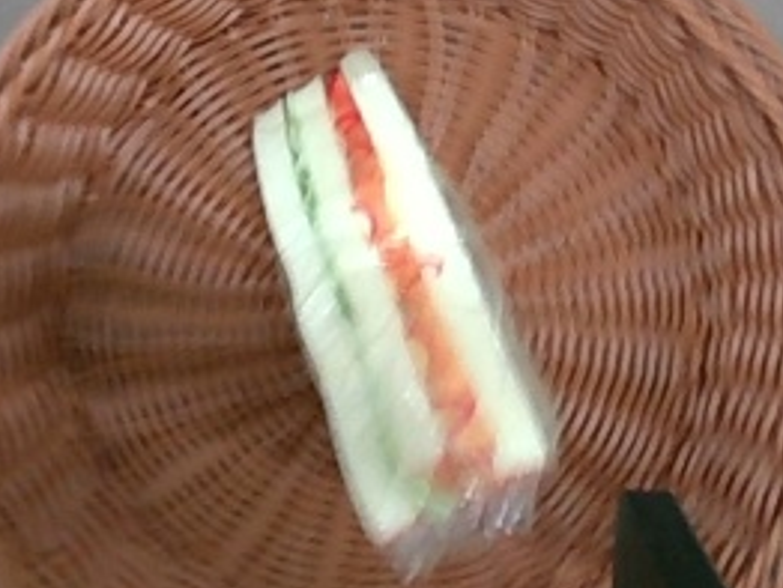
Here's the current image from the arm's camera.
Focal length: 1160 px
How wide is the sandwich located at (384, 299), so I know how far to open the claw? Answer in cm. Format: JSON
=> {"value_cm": 5.3}
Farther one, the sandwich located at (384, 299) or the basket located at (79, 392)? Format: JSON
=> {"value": "basket"}
